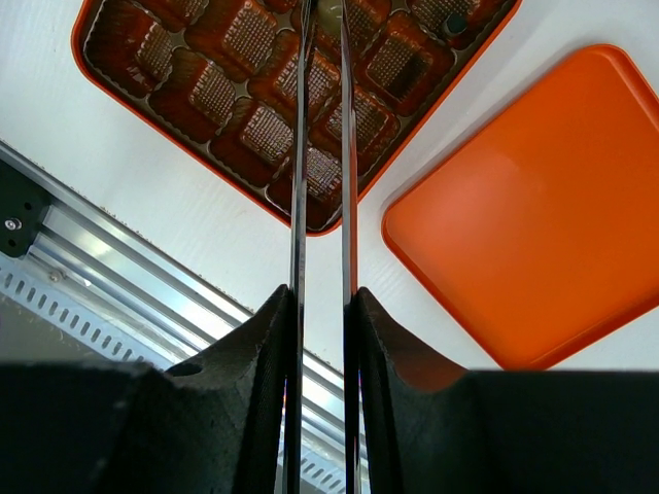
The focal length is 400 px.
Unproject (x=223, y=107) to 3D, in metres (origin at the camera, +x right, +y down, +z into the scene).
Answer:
(-0.070, -0.091, 0.262)

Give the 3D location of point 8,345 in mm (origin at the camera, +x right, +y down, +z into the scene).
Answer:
(-309, 95, 383)

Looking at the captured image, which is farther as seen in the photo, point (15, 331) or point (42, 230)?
point (15, 331)

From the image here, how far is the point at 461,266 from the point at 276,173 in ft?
0.50

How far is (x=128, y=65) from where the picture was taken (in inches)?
9.95

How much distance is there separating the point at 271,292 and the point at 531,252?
0.20 meters

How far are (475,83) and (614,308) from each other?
201mm

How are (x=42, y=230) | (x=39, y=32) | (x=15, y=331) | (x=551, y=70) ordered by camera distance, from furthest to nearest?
1. (x=15, y=331)
2. (x=42, y=230)
3. (x=39, y=32)
4. (x=551, y=70)

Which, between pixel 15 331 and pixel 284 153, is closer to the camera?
pixel 284 153

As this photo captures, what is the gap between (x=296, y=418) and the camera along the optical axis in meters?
0.12

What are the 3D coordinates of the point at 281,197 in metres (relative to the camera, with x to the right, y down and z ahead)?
(-0.031, -0.031, 0.251)

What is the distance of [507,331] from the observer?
320mm

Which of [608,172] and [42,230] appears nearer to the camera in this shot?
[608,172]

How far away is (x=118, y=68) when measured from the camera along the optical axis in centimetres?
24.4

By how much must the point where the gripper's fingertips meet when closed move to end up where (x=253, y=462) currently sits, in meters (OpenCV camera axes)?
(-0.010, 0.019, -0.081)

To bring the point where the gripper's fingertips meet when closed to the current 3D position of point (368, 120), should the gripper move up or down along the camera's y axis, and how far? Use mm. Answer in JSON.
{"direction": "up", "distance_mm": 101}

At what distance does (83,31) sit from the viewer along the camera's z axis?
218 mm

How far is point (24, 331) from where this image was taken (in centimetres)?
37.3

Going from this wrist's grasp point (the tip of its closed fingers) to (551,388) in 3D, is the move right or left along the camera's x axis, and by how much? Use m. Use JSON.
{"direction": "right", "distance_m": 0.021}

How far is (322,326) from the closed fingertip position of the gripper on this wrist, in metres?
0.20

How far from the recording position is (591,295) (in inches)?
11.87

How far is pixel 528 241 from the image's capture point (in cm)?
29.0

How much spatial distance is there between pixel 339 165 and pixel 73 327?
288 millimetres

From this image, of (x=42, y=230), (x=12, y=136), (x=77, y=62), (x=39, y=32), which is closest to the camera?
(x=77, y=62)

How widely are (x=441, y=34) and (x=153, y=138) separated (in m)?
0.21

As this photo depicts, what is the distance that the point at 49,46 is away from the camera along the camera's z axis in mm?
274

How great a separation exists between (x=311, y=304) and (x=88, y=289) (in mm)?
197
